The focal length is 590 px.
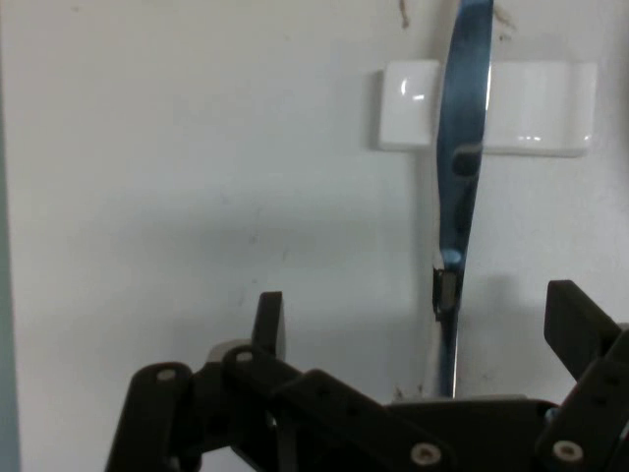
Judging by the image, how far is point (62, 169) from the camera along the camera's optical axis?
10.38 inches

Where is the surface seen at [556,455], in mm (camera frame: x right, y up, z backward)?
(36, -33, -89)

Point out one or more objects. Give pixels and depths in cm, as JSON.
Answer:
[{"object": "knife", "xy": [461, 177], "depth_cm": 21.2}]

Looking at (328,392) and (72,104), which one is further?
(72,104)

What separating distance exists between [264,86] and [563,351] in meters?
0.152

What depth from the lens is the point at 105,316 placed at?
0.855 feet

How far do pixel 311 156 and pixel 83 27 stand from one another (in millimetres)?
117

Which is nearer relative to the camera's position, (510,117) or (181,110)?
(510,117)

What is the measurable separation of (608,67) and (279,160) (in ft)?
0.422

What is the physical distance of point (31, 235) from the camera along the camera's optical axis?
0.267 m

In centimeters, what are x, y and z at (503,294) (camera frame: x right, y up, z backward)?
(7.2, -2.3, -22.9)

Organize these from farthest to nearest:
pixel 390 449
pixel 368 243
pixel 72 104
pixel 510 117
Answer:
pixel 72 104, pixel 368 243, pixel 510 117, pixel 390 449

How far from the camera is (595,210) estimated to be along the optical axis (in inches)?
8.74

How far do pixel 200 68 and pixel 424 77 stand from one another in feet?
0.310

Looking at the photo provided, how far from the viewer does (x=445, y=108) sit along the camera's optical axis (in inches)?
8.35

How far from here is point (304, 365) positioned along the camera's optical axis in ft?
0.804

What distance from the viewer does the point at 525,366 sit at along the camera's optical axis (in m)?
0.228

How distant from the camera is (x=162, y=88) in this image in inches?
10.02
